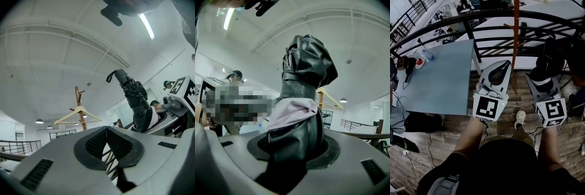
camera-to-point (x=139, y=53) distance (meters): 1.90
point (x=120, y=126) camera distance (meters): 3.06
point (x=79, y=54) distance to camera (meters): 1.81
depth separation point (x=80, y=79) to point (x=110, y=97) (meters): 0.66
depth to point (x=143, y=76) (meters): 1.93
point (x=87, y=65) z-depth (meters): 2.31
